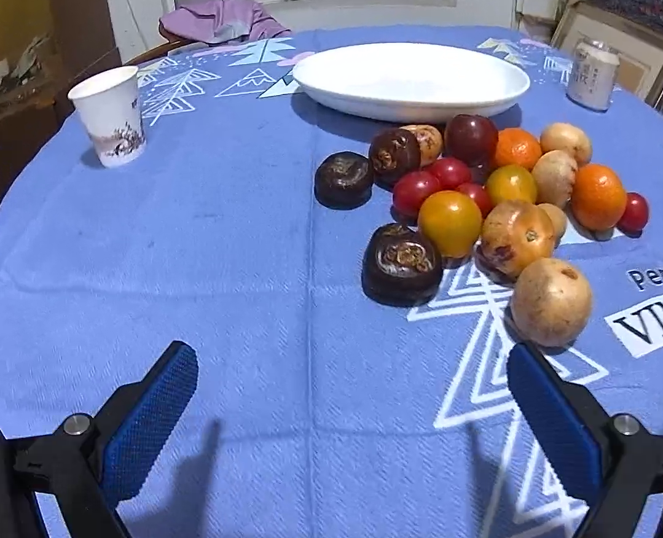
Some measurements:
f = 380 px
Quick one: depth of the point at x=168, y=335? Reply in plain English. Roughly 7.4 inches.
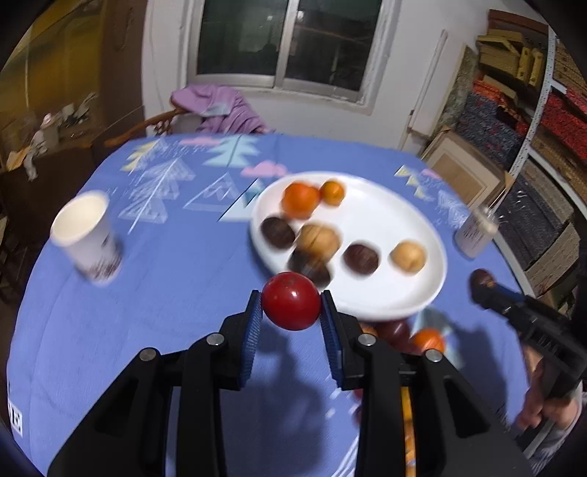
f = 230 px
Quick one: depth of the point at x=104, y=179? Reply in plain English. Roughly 12.2 inches.
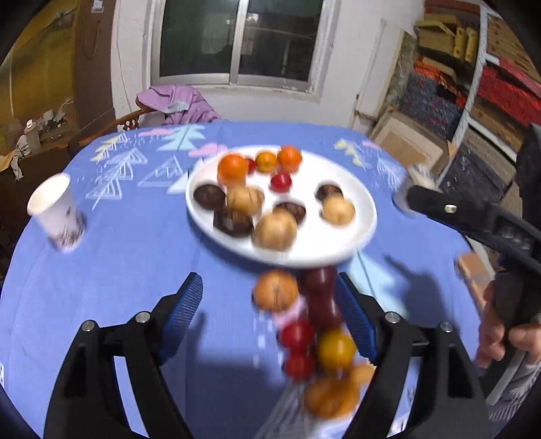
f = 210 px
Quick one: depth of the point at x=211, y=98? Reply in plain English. Roughly 43.8 inches.
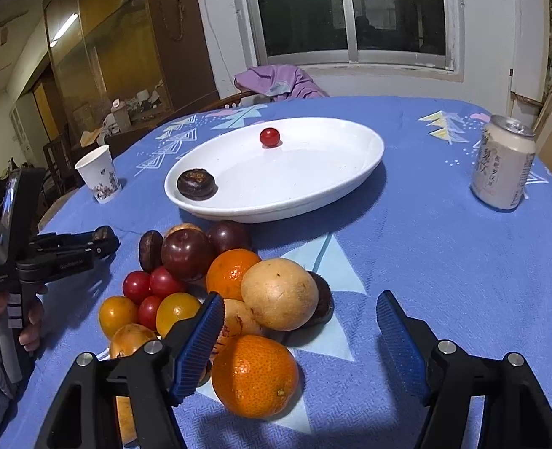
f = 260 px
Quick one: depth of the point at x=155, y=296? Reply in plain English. Roughly 7.3 inches.
